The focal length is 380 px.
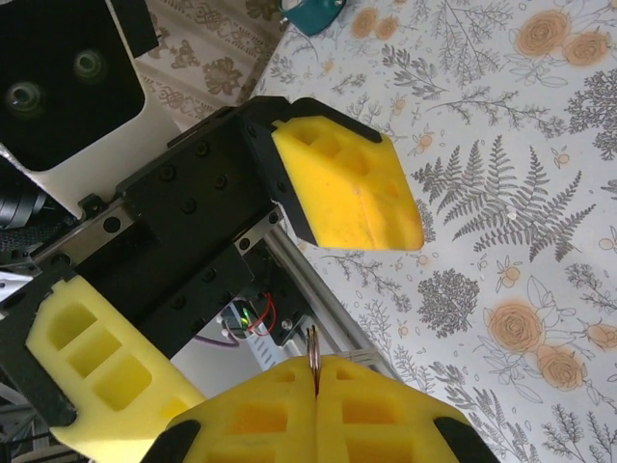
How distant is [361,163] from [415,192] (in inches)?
10.79

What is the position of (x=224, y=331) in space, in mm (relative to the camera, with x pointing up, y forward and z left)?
(-146, 550, 127)

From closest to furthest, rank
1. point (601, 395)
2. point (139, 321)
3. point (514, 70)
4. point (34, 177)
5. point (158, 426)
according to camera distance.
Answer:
point (158, 426)
point (34, 177)
point (139, 321)
point (601, 395)
point (514, 70)

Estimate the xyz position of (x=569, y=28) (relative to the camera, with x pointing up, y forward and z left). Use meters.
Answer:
(0.169, 0.310, -0.215)

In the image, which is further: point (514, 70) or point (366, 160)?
point (514, 70)

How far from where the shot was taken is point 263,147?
146 millimetres

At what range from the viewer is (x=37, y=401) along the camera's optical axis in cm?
8.5

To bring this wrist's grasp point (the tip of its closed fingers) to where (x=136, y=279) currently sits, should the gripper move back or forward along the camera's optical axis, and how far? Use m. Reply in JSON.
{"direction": "forward", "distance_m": 0.044}

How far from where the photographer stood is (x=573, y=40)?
0.307 m

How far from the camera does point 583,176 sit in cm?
28.8

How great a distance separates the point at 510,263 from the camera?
31.4cm

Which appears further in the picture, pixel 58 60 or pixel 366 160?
pixel 366 160

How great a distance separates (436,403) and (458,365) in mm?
297

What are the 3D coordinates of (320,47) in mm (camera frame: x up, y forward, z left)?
(253, 517, -13)

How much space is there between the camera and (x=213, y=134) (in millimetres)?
142

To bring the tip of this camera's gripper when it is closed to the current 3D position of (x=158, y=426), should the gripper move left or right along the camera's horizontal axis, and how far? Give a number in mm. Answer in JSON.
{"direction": "left", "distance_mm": 35}

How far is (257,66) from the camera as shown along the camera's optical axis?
671 millimetres

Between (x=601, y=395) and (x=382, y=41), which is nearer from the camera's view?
(x=601, y=395)

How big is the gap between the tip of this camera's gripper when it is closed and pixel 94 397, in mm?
51

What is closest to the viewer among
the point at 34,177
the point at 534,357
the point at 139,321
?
the point at 34,177

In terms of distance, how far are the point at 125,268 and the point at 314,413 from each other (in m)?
0.098

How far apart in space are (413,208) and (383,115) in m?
0.341

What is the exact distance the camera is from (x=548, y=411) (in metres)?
0.280

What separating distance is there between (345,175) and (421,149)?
11.51 inches

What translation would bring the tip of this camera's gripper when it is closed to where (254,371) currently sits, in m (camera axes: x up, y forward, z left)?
(-0.156, 0.418, 0.079)

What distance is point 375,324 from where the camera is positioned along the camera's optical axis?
1.287 ft

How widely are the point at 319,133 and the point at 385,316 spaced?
28.9 centimetres
